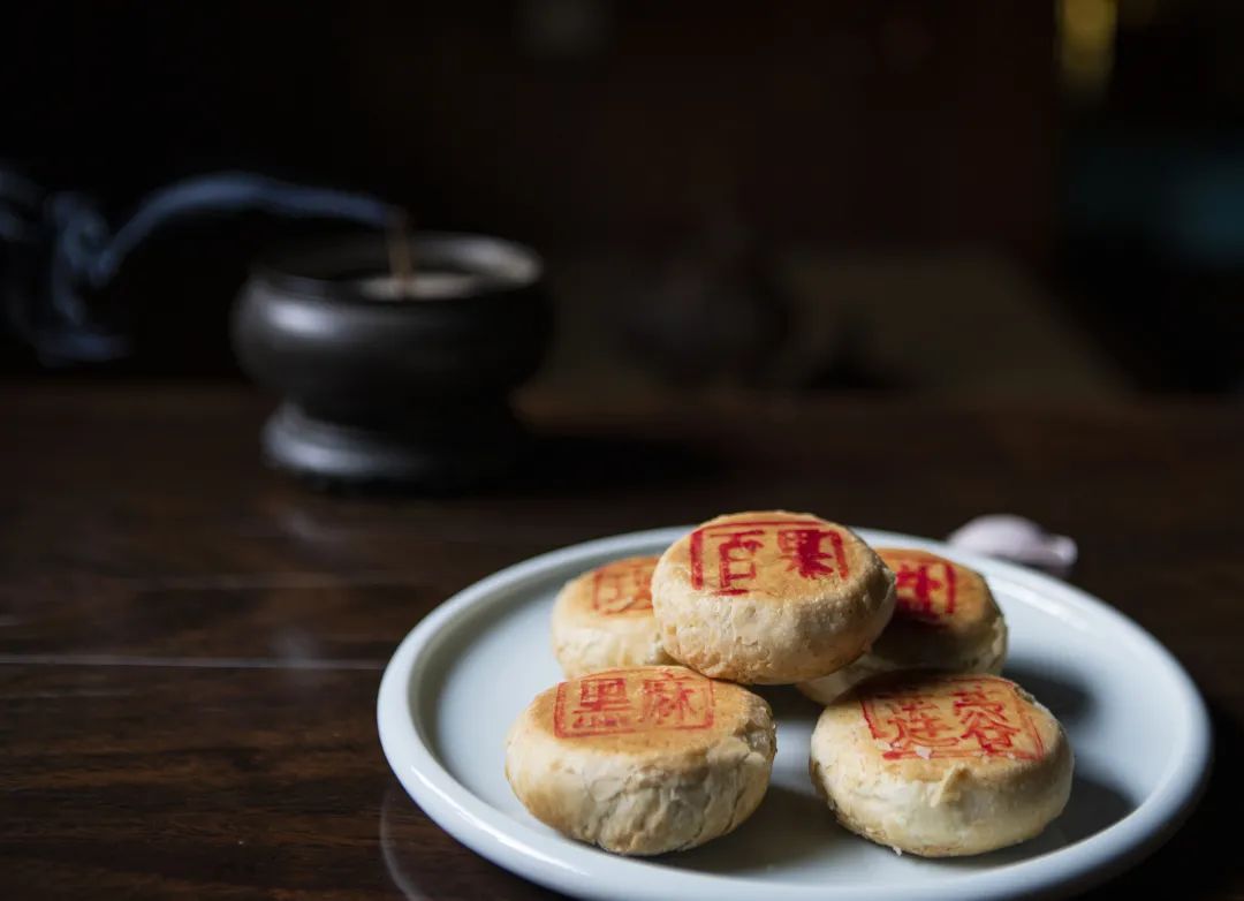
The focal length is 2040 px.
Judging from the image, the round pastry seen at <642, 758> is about 2.4 inches long.
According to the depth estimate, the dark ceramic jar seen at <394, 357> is 27.1 inches from the camera.
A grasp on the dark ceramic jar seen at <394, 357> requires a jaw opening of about 4.2 inches.
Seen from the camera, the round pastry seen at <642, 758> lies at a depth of 17.6 inches.
